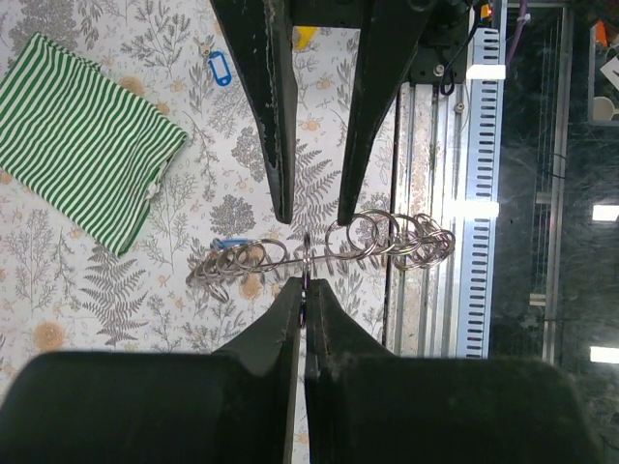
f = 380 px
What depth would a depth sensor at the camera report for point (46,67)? By my estimate, point (46,67) is 513 mm from the camera.
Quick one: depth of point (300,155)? Point (300,155) lies at roughly 500 mm from the camera.
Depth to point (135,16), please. The range from the camera to point (135,16) is 520 mm.
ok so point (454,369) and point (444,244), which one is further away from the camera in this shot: Between point (454,369) and point (444,244), the more distant from the lens is point (444,244).
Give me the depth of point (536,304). The camera depth at point (536,304) is 473 mm.
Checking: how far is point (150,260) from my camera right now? The z-distance from the camera to point (150,260) is 517 mm.
